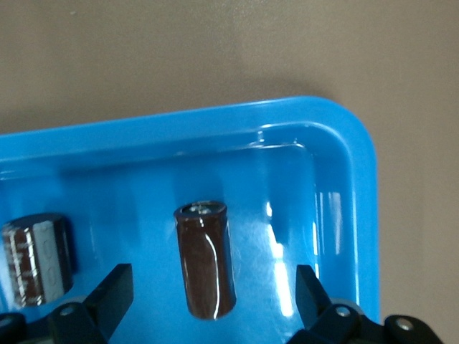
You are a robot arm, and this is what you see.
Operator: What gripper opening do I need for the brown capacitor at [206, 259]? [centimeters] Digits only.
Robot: 2.8
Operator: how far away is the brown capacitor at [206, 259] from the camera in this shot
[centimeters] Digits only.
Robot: 14.8
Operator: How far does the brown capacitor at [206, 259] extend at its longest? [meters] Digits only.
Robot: 0.067
